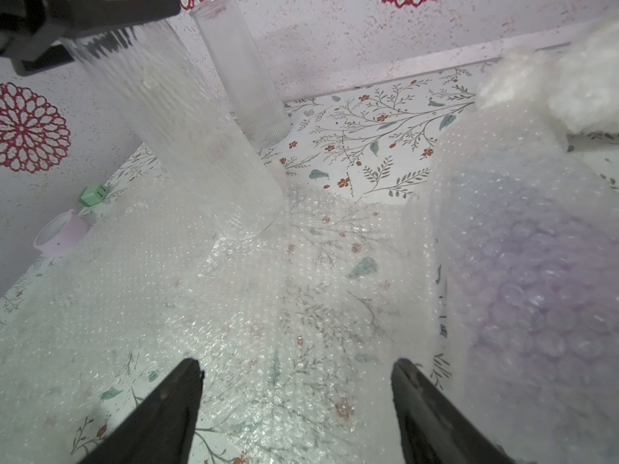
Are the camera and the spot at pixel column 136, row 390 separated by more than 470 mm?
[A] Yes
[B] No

B

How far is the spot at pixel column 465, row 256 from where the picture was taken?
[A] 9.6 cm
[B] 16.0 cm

B

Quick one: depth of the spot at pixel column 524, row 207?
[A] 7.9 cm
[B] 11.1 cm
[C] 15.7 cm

C

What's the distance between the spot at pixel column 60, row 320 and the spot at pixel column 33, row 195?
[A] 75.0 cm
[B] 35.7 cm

B

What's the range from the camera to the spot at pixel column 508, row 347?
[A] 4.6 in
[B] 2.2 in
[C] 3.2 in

A

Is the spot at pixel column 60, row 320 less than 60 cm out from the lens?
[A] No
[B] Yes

B

